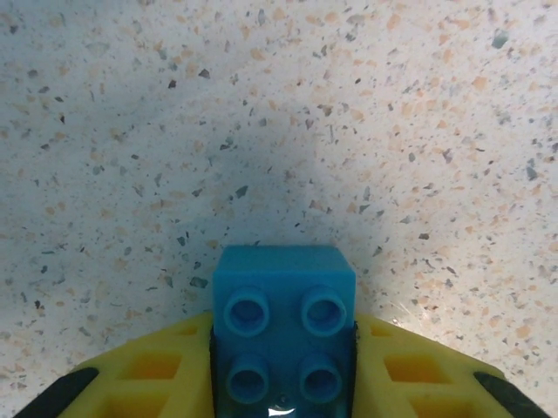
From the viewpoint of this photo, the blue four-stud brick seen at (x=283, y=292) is 0.075 metres away.
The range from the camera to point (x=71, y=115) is 0.085 metres.
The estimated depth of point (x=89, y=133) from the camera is 0.086 metres.
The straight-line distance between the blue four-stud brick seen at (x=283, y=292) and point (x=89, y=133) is 0.063 metres.
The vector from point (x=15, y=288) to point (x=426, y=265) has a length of 0.115 metres.
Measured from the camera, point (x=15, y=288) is 0.092 metres away.
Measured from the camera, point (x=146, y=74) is 0.084 metres away.
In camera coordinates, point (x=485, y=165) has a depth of 0.093 metres.
